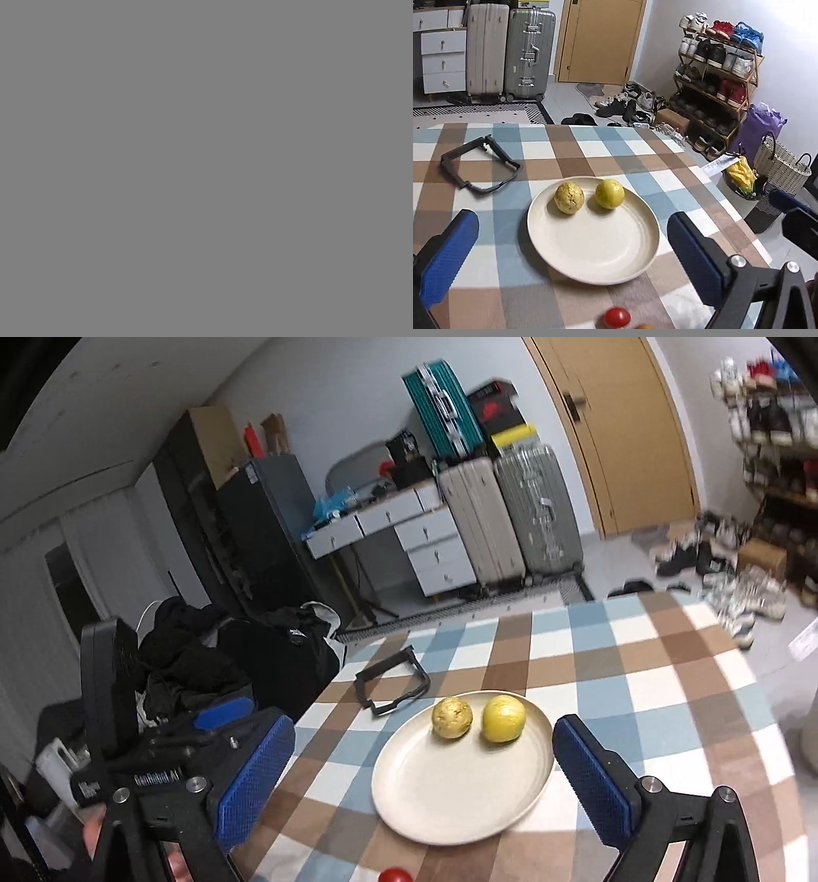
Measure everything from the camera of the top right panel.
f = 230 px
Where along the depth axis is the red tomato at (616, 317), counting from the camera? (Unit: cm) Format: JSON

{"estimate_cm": 21.7}

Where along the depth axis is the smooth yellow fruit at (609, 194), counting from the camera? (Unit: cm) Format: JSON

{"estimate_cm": 35.8}

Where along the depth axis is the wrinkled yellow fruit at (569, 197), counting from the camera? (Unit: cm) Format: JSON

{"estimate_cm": 32.6}

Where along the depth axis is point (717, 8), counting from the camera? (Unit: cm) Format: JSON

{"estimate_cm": 154.2}

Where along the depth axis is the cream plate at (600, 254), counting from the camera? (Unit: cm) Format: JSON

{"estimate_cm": 31.1}

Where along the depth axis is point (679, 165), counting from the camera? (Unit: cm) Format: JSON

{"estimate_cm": 57.7}

